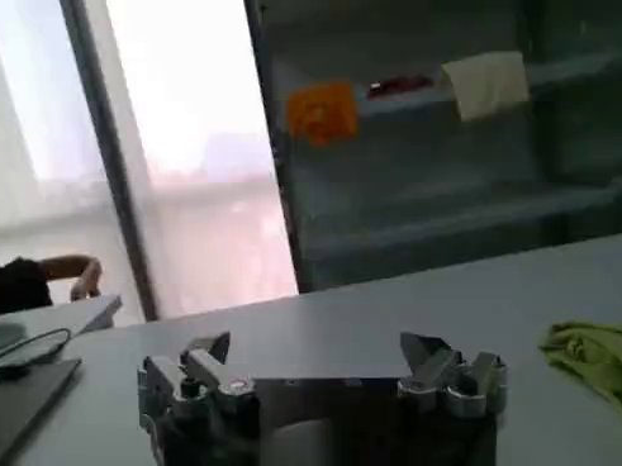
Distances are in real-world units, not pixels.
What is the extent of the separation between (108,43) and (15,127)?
530 millimetres

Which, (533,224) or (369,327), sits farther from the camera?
(533,224)

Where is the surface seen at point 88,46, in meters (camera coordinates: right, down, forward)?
(-0.884, -0.740, 1.609)

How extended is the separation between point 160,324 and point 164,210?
1212 millimetres

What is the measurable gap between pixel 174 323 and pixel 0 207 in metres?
1.61

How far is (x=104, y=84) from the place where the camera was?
64.83 inches

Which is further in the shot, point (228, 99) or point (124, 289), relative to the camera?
point (124, 289)

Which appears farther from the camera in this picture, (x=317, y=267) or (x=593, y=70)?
(x=317, y=267)

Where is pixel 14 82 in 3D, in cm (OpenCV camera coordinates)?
(-120.7, -61.2, 163.5)

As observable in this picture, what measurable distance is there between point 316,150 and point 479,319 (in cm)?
111.0

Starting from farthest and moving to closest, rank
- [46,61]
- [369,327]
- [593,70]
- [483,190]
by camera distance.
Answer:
[46,61] > [483,190] > [593,70] > [369,327]

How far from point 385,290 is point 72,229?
1636mm

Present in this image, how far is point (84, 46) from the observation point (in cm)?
160.6

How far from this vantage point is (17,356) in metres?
0.59

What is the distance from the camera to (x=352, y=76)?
149.1 cm

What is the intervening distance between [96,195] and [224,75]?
74.7cm

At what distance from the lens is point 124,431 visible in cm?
37.0

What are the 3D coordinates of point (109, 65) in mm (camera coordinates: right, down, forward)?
(-805, -670, 1628)

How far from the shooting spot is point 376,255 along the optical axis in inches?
60.89

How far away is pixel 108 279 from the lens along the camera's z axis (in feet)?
5.94

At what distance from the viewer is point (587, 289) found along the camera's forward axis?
1.621 ft

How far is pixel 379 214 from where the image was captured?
4.647ft

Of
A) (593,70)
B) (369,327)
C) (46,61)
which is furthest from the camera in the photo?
(46,61)
